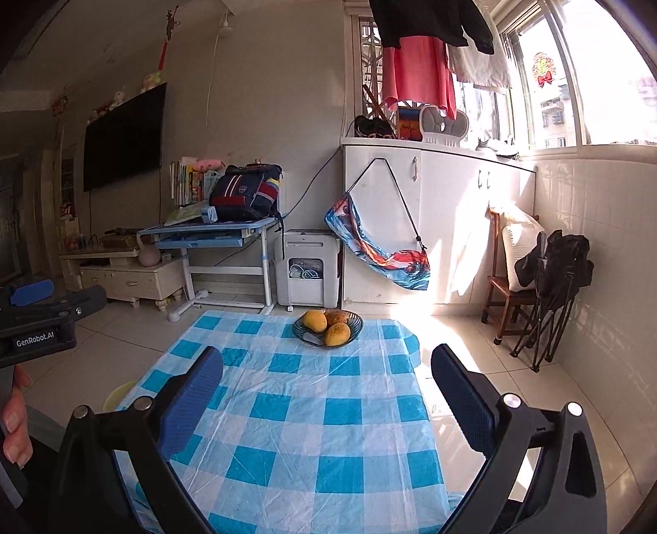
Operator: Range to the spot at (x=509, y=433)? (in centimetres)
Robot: Looks like 4.8 cm.
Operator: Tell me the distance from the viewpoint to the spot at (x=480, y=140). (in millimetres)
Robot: 1212 mm or so.
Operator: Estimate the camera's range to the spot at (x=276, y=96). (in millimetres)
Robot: It's about 1375 mm away.
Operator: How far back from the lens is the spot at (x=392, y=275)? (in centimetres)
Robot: Estimated at 134.3 cm.
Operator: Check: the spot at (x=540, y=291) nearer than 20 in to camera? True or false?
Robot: False
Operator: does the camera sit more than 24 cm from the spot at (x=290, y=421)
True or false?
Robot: True
